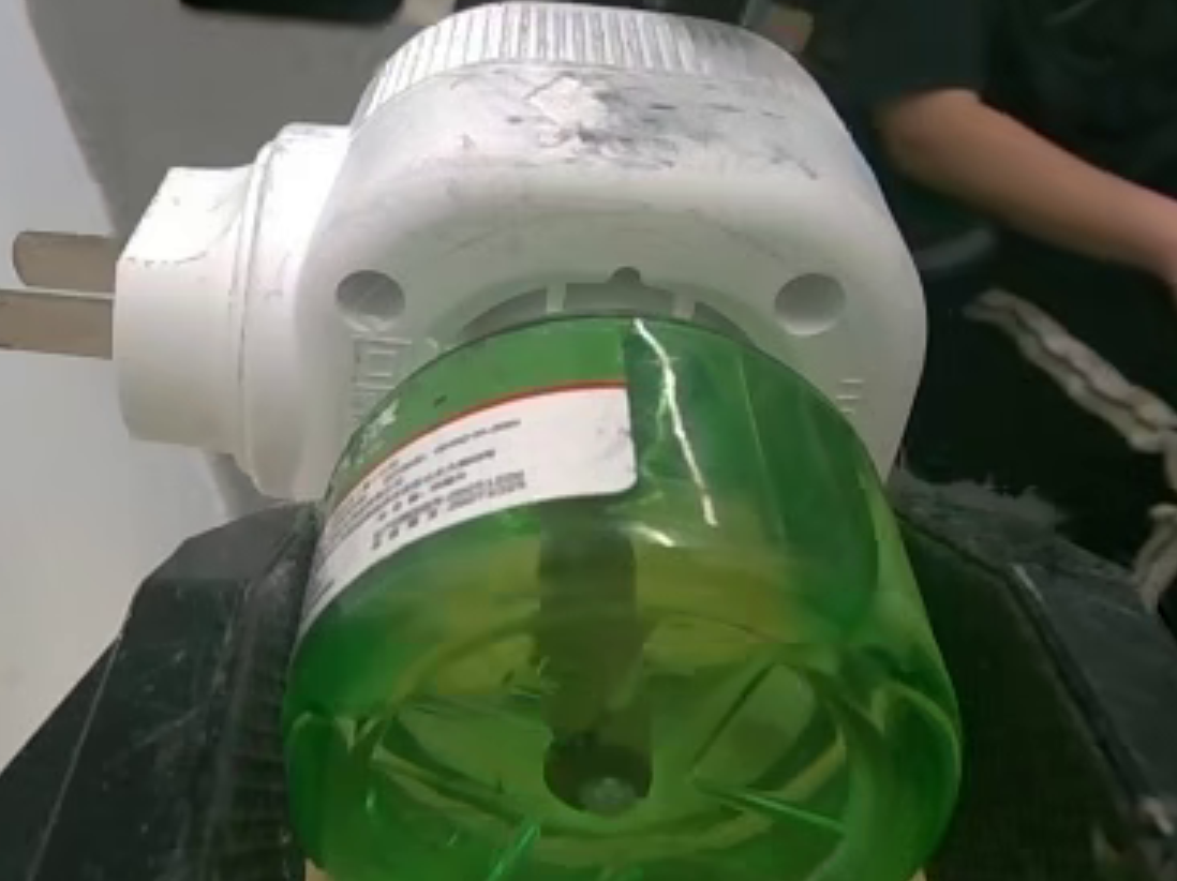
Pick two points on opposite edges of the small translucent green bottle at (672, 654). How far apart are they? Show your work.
Actual size ≈ 3.7 cm
Endpoints: (297, 654), (937, 654)
Size in the image = 937 - 297 = 640 px
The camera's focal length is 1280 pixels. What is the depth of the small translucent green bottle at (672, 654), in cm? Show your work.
Depth = focal length · actual size / size in the image = 1280 · 3.7 / 640 = 7.4 cm
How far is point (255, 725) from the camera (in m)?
0.071
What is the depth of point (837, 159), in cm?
10.9
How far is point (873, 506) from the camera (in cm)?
8.0
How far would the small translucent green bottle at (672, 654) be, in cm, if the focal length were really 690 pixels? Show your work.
Depth = focal length · actual size / size in the image = 690 · 3.7 / 640 = 4.0 cm
